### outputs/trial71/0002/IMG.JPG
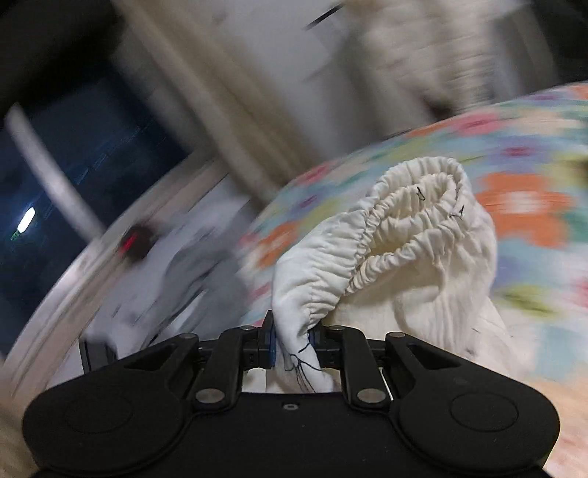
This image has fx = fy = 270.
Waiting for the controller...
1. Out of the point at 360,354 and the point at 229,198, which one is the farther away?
The point at 229,198
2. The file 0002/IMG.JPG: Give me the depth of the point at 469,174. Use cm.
39.9 cm
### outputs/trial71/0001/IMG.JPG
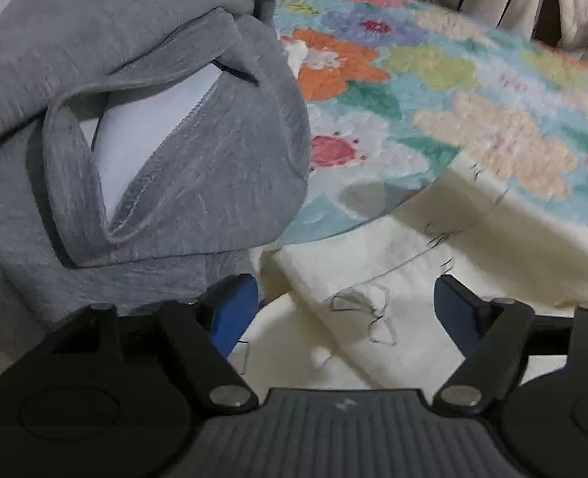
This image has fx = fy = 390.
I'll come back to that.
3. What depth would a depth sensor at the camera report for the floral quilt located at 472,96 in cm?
36.1 cm
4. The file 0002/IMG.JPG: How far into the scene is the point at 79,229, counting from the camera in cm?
82.3 cm
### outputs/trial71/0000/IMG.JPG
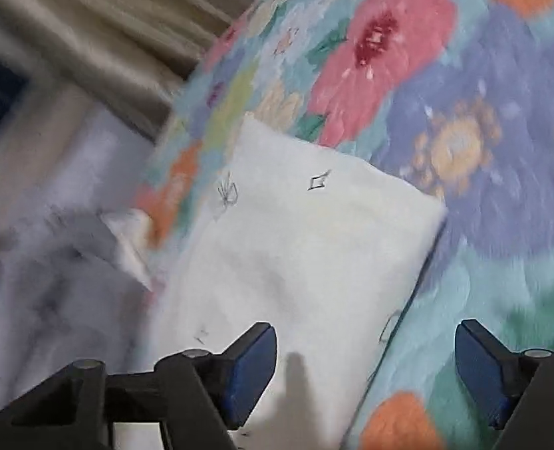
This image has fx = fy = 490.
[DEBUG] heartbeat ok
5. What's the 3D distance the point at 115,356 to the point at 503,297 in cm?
41.5 cm
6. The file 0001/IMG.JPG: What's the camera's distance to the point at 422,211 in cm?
22.0 cm
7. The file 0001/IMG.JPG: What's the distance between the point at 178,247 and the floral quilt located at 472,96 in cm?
35.6 cm
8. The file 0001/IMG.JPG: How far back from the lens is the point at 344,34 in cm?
43.8 cm
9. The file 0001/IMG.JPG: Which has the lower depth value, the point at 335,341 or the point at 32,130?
The point at 32,130
